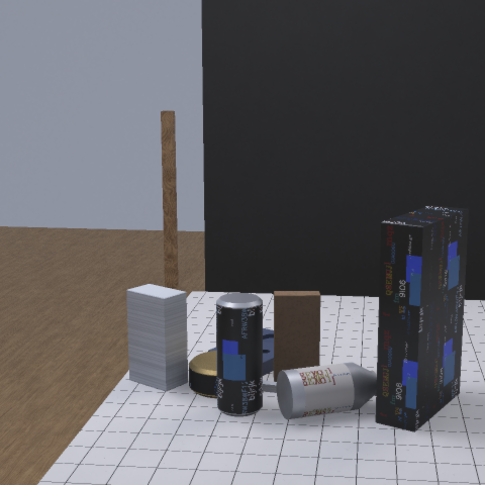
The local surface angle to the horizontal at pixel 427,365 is 90 degrees.
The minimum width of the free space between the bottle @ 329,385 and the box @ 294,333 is 6.2 centimetres.
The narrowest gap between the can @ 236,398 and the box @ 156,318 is 7.9 centimetres.
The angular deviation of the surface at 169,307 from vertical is 0 degrees.
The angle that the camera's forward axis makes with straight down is 78 degrees.
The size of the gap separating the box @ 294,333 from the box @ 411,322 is 11.6 centimetres.
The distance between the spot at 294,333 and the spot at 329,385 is 12.5 centimetres.
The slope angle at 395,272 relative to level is 90 degrees.
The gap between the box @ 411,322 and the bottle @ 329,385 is 0.6 centimetres.
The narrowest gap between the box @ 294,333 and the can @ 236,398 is 6.5 centimetres.
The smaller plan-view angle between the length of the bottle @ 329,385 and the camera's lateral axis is 17 degrees.
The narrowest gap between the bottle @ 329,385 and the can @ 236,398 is 1.6 centimetres.
